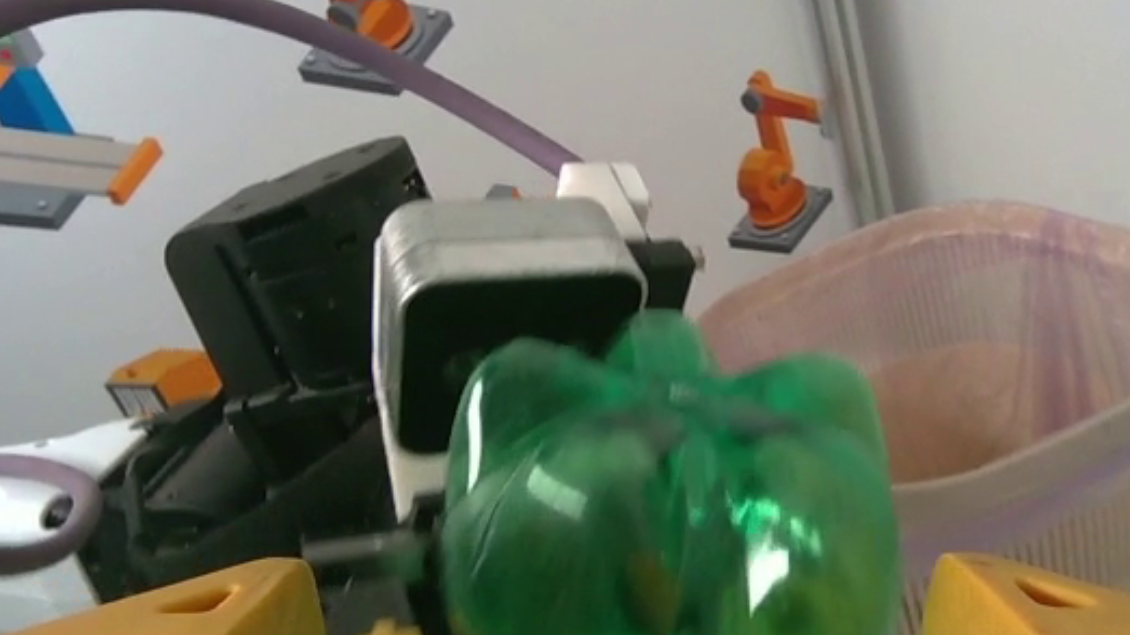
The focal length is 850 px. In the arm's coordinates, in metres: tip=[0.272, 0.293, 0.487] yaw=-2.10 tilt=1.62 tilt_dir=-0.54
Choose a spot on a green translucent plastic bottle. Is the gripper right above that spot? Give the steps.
Green translucent plastic bottle: pixel (670, 530)
Going straight down, the gripper lands at: (623, 599)
Offset right in the image: about 0.007 m
Offset up in the image: about 0.003 m
Image right, in the arm's axes = (cos(yaw), sin(yaw)) = (cos(-2.10), sin(-2.10)) = (-0.505, -0.863)
Image up, in the arm's axes = (-sin(yaw), cos(yaw)) = (0.863, -0.505)
Move = offset right * image right + offset up * image up = 0.007 * (-0.505, -0.863) + 0.003 * (0.863, -0.505) = (-0.001, -0.008) m
Target = tip + move = (0.272, 0.293) + (-0.001, -0.008) = (0.271, 0.285) m
Distance to move = sqrt((-0.001)^2 + (-0.008)^2) = 0.008 m
Lined up (within 0.02 m)? 0.008 < 0.02, so yes
